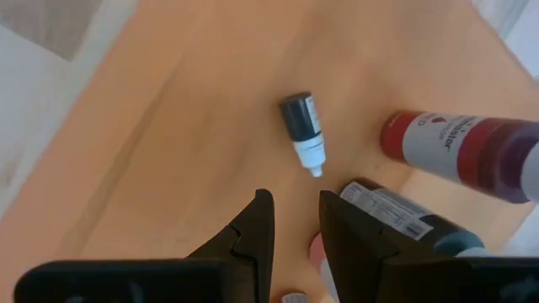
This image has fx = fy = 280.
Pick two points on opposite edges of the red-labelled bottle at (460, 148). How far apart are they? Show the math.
Actual size ≈ 3.2 cm
Opposite edges: (458, 181), (464, 115)
Apparent size = sqrt((464 - 458)^2 + (181 - 115)^2) = 66 px
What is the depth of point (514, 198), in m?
0.11
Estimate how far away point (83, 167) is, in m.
0.14
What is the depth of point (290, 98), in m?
0.16
